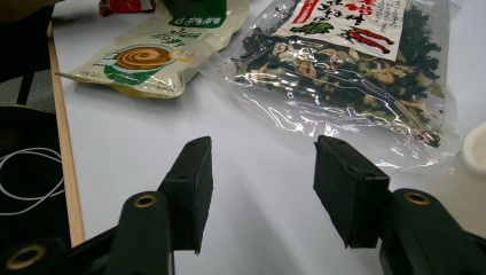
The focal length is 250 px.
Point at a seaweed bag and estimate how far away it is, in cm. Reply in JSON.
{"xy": [335, 67], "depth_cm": 18.1}
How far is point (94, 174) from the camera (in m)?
0.168
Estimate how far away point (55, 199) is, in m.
0.234
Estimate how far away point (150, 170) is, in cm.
16.7
